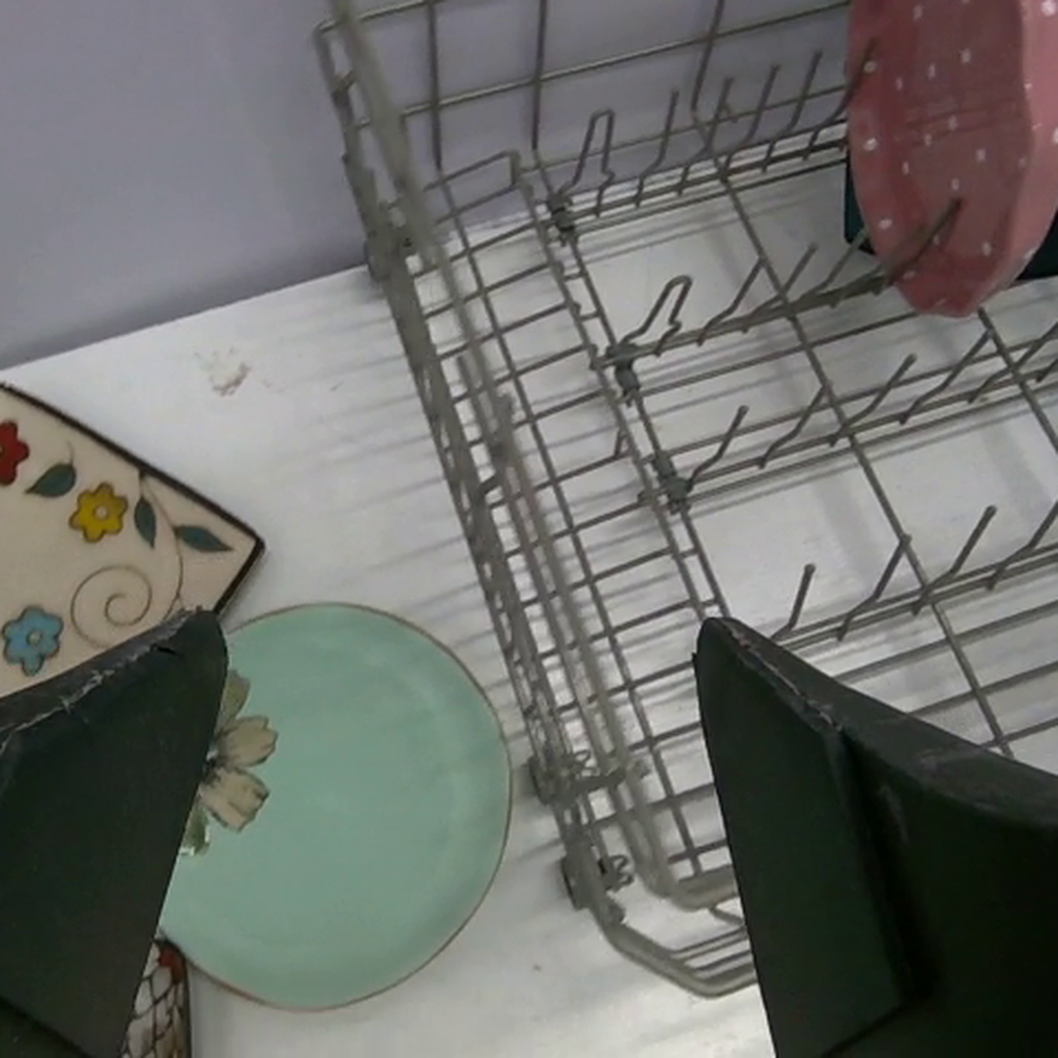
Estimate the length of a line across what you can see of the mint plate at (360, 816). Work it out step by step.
Real size ≈ 19.5 cm
Opposite edges: (302, 1009), (396, 619)
Apparent size = √((396 - 302)² + (1009 - 619)²) = 401 px
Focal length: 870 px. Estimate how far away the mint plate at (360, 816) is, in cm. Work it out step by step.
Distance = focal length · real size / apparent size = 870 · 19.5 / 401 = 42.3 cm
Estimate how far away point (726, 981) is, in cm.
29.4
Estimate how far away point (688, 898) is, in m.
0.26
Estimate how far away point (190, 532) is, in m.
0.50
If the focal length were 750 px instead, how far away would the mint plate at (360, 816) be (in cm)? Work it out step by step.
Distance = focal length · real size / apparent size = 750 · 19.5 / 401 = 36.5 cm
